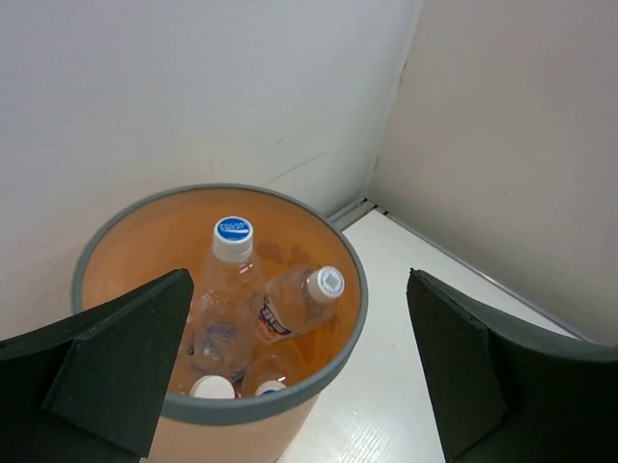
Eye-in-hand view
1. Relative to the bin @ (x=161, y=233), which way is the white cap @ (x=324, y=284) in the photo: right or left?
right
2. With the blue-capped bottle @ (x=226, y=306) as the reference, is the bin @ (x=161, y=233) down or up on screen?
up
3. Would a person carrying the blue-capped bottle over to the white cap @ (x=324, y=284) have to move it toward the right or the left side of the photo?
right
